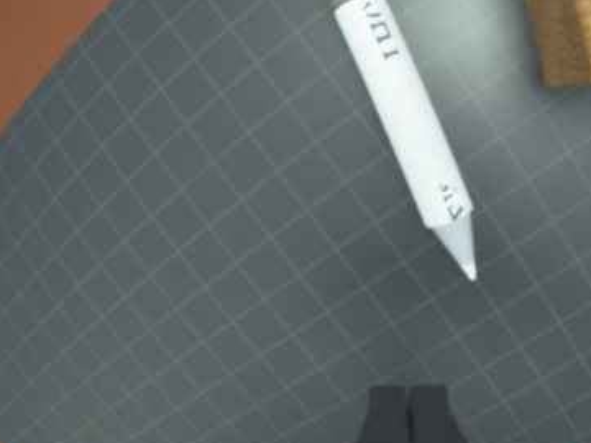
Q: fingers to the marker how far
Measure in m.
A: I estimate 0.081 m.
